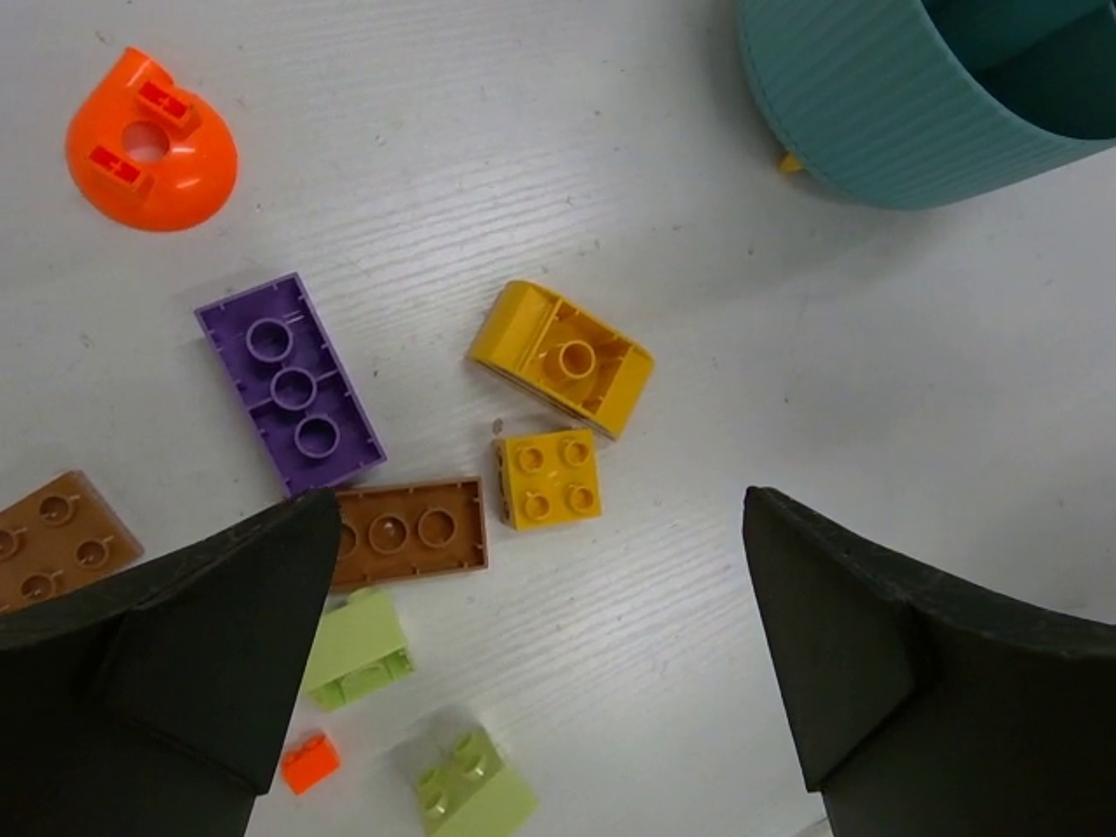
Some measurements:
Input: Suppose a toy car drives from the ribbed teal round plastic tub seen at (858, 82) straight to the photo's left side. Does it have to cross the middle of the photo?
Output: yes
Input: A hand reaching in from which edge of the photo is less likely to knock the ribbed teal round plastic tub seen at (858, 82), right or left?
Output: left
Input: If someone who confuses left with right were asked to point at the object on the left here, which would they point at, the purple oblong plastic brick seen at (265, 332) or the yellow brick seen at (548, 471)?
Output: the yellow brick
